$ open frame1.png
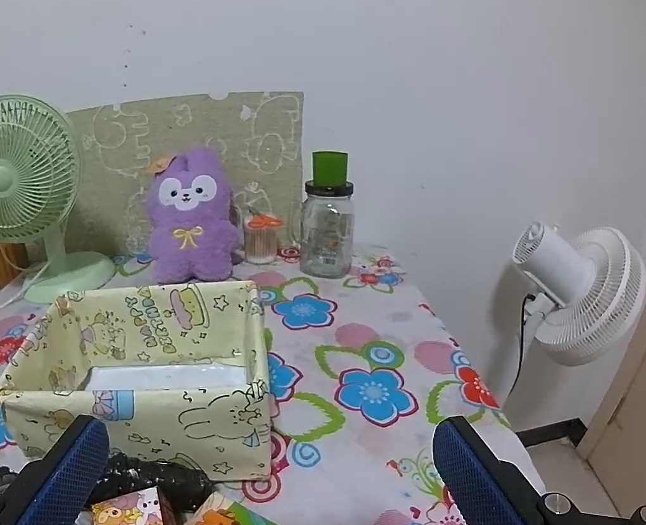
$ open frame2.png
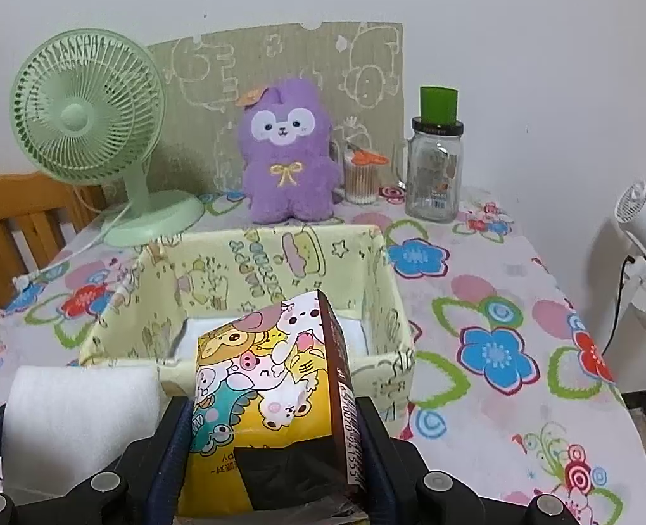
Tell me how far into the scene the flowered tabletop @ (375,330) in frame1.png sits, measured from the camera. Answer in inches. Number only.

18

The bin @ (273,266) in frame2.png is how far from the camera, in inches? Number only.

13

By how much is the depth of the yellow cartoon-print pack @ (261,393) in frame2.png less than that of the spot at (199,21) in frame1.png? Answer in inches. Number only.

17

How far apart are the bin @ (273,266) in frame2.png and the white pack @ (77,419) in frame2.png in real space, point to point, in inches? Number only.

9

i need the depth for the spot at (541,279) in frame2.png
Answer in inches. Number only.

17

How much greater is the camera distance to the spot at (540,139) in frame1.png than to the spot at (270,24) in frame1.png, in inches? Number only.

6

